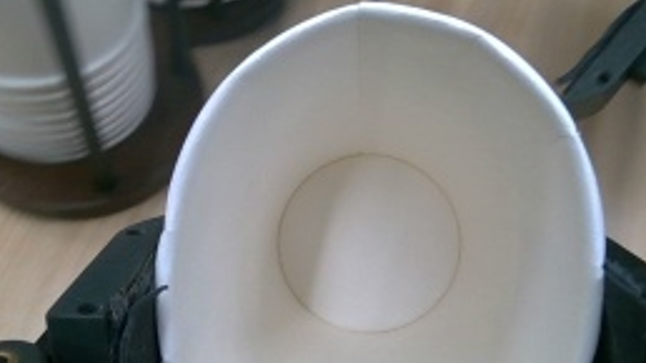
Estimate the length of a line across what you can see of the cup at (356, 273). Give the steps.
Physical size ≈ 6.4 cm
Edge pixels: (156, 269), (601, 279)
Size in the image = √((601 - 156)² + (279 - 269)²) = 445 px
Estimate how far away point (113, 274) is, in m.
0.079
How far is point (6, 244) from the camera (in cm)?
20.7
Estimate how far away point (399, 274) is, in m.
0.126
